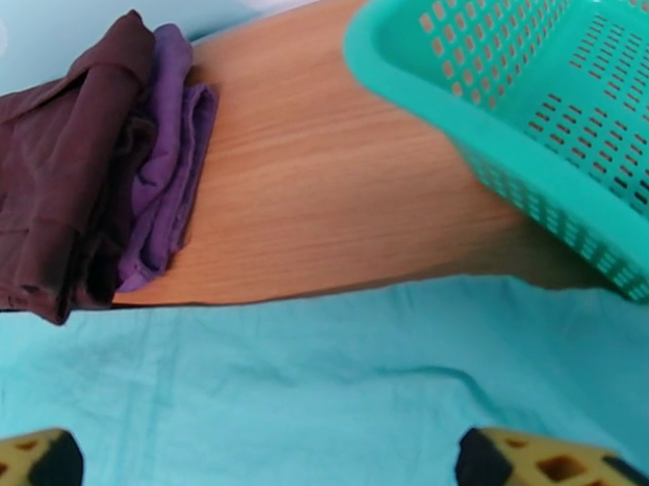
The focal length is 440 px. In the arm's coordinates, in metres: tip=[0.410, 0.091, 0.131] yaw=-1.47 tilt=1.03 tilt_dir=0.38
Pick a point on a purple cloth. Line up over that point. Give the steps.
Purple cloth: at (181, 111)
Where the gripper would land: (386, 454)
Offset right in the picture ≈ -0.115 m
Offset up in the picture ≈ 0.234 m
Picture right, in the arm's axes = (cos(yaw), sin(yaw)) = (cos(-1.47), sin(-1.47)) = (0.101, -0.995)
Picture up, in the arm's axes = (-sin(yaw), cos(yaw)) = (0.995, 0.101)
Move = offset right × picture right + offset up × picture up = -0.115 × (0.101, -0.995) + 0.234 × (0.995, 0.101) = (0.221, 0.138) m
Goal = tip + move = (0.410, 0.091) + (0.221, 0.138) = (0.631, 0.229) m
Length of the move = √(0.221² + 0.138²) = 0.261 m
Lined up already (within 0.02 m)? 0.261 ≥ 0.02, so no
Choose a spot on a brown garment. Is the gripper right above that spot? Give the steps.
Brown garment: at (33, 225)
Where the gripper would land: (386, 454)
Offset right in the picture ≈ -0.169 m
Offset up in the picture ≈ 0.120 m
Picture right, in the arm's axes = (cos(yaw), sin(yaw)) = (cos(-1.47), sin(-1.47)) = (0.101, -0.995)
Picture up, in the arm's axes = (-sin(yaw), cos(yaw)) = (0.995, 0.101)
Move = offset right × picture right + offset up × picture up = -0.169 × (0.101, -0.995) + 0.120 × (0.995, 0.101) = (0.102, 0.180) m
Goal = tip + move = (0.410, 0.091) + (0.102, 0.180) = (0.512, 0.271) m
Length of the move = √(0.102² + 0.180²) = 0.207 m
Lined up (within 0.02 m)? 0.207 ≥ 0.02, so no
